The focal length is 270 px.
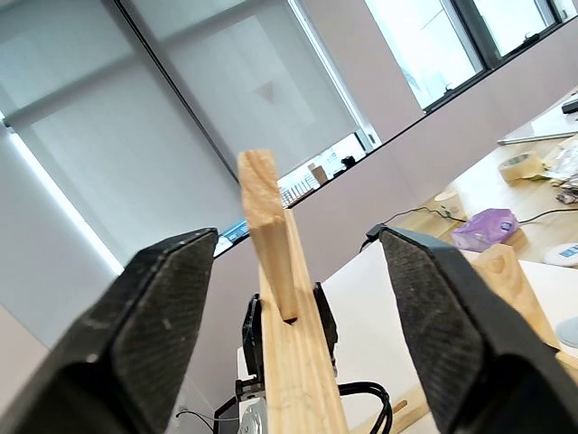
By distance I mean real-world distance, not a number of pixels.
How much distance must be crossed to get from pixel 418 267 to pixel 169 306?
0.064 m

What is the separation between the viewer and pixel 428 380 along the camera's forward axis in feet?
0.230

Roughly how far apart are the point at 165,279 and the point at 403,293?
0.066 m

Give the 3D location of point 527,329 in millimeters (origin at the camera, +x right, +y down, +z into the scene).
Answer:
(44, 20, 52)

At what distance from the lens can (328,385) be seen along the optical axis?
0.130 m

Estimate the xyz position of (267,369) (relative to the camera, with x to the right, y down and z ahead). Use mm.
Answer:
(-14, 73, 139)

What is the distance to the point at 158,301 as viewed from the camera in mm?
63

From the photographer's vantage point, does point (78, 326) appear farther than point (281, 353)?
No

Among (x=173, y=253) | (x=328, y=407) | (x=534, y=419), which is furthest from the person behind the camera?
(x=328, y=407)

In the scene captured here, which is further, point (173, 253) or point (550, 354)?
point (173, 253)

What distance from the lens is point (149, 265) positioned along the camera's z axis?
67mm

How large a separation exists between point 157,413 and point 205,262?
40mm

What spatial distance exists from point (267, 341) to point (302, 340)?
19 mm

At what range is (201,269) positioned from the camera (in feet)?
0.279

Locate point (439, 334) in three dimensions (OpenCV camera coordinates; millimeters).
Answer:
(33, 26, 64)

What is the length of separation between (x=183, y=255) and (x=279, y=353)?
0.300 feet

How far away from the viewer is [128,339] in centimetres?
5.4

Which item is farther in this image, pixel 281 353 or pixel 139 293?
pixel 281 353

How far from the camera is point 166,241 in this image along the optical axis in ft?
0.262

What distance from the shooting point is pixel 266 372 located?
0.453ft

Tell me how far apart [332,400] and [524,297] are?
247mm

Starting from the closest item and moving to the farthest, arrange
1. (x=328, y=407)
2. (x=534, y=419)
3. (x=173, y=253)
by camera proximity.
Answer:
(x=534, y=419)
(x=173, y=253)
(x=328, y=407)

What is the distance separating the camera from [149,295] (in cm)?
6.1
